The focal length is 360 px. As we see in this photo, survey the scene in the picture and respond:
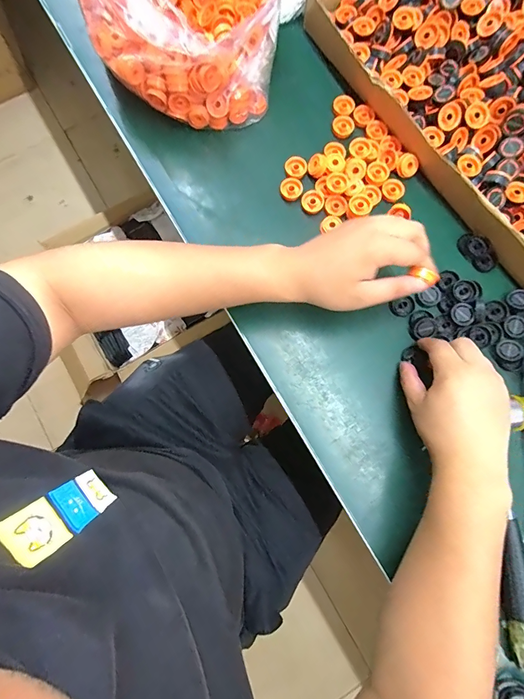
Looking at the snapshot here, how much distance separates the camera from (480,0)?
43.3 cm

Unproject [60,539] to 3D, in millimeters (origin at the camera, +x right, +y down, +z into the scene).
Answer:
(-137, 130, 249)

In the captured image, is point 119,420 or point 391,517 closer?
point 391,517

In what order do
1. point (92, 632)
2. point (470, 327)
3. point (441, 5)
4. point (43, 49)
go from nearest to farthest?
point (92, 632)
point (470, 327)
point (441, 5)
point (43, 49)

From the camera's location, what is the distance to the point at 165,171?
460 millimetres

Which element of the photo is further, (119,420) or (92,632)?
(119,420)

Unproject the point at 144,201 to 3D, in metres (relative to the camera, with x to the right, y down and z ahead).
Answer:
(-0.343, -0.430, 1.062)

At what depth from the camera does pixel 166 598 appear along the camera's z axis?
287 mm

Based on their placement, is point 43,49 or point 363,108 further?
point 43,49

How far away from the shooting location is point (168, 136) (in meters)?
0.46

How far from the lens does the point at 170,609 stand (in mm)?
280

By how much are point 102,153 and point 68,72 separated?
1.185 feet

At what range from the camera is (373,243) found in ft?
1.02

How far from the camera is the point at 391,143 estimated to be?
0.44 m

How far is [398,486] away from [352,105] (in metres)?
0.45

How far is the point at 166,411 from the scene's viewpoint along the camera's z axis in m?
0.54

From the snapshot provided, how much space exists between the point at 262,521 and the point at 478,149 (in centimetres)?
54.1

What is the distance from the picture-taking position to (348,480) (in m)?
0.38

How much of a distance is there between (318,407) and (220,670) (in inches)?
9.32

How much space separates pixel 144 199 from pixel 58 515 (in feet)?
3.26

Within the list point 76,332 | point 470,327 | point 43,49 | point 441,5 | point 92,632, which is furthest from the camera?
point 43,49

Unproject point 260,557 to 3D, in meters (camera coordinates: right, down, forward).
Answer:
(-0.002, 0.283, 0.496)

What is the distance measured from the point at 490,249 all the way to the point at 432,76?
0.714 feet
